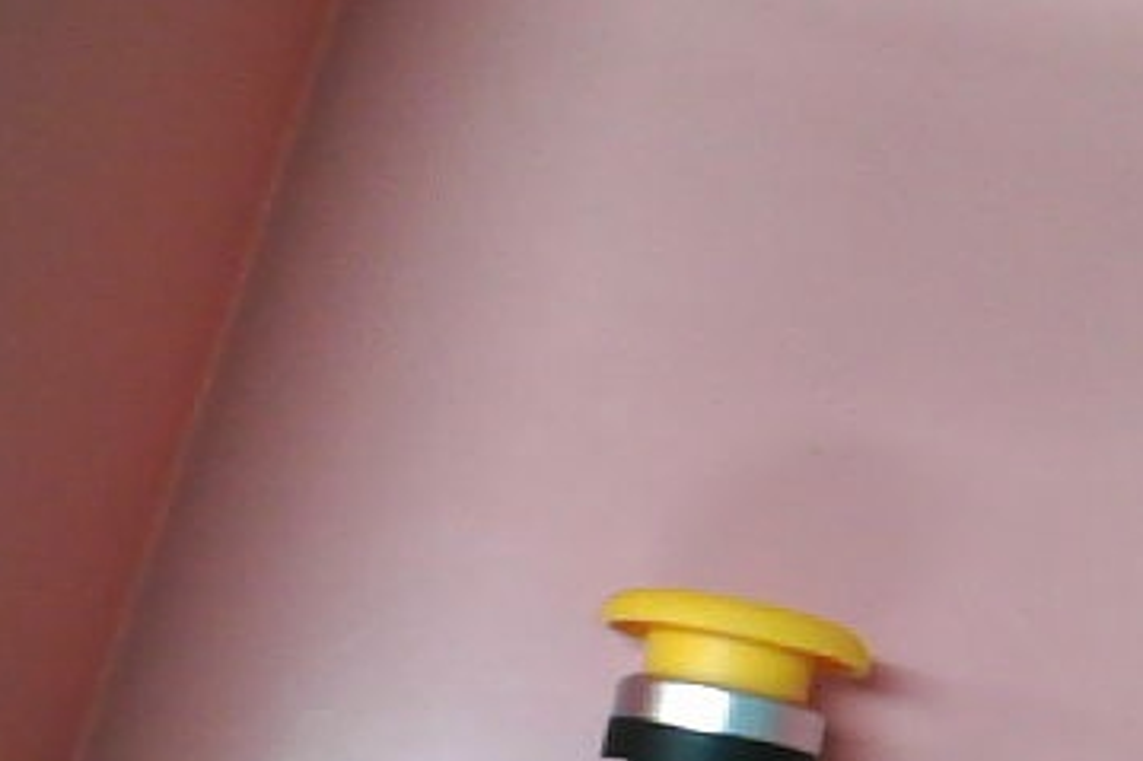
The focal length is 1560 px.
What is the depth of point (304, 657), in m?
0.243
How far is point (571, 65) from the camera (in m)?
0.271
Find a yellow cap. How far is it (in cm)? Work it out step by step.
Pixel: (705, 638)
Opposite edges: (607, 620), (866, 669)
Span in the image = √((866 − 607)² + (669 − 620)²) = 264 px
Real span ≈ 3.7 cm
Depth = focal length × real span / span in the image = 1560 × 3.7 / 264 = 21.9 cm
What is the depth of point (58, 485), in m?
0.213
